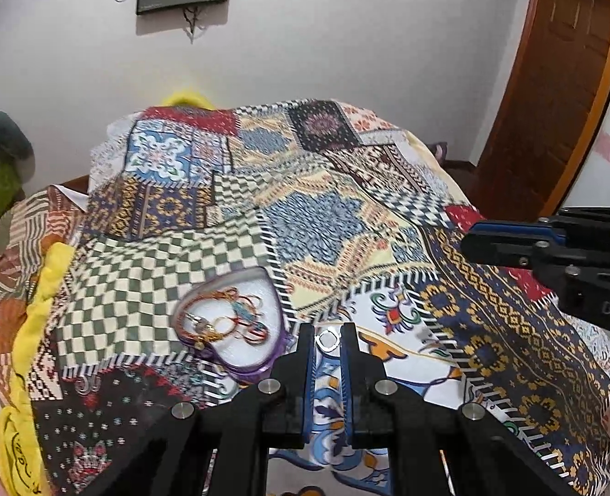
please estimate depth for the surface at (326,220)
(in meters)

About 0.347 meters

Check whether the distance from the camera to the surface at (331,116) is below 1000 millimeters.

Yes

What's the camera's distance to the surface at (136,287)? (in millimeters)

About 261 millimeters

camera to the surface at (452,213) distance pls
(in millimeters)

About 383 millimeters

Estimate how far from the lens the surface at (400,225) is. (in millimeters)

About 313 millimeters

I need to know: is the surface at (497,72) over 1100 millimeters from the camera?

Yes

